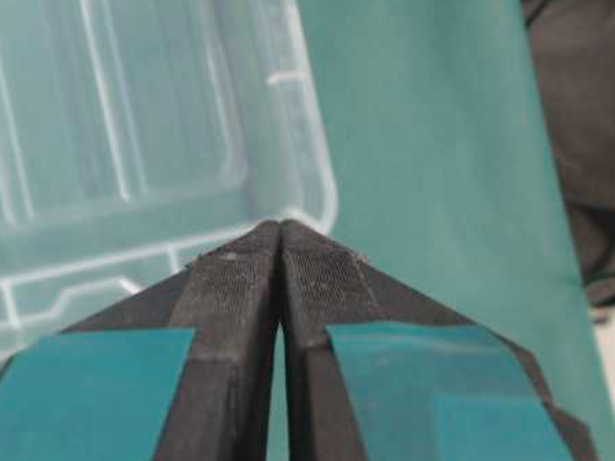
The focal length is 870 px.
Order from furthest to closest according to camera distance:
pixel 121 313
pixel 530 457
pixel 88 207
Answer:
pixel 88 207 > pixel 121 313 > pixel 530 457

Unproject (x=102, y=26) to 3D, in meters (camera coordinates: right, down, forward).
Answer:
(-0.084, -0.084, 0.354)

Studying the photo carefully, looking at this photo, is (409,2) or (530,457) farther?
(409,2)

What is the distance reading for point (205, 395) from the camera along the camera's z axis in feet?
0.257

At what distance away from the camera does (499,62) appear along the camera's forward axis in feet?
1.304

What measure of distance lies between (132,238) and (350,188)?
95mm

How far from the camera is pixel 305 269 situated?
11.7cm

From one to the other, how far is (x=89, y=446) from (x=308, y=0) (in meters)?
0.332

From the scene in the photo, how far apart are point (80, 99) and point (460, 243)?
174 millimetres

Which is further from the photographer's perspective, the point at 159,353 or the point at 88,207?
the point at 88,207

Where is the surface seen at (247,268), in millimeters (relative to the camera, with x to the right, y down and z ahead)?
(-8, 5, 117)

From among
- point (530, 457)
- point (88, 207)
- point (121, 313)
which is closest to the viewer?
point (530, 457)

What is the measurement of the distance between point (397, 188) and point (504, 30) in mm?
90

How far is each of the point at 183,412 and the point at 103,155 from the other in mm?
289

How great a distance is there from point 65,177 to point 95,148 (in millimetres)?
17

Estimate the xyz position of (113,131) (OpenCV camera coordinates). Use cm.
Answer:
(-7.9, -4.1, 35.3)

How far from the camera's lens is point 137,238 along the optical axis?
1.157 ft

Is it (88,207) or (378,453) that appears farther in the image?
(88,207)

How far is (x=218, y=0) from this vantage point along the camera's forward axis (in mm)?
366

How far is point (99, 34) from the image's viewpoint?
0.353 meters

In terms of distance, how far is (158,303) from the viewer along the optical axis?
10.1 centimetres

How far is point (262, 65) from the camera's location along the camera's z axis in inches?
14.51

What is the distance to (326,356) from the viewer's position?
0.287ft
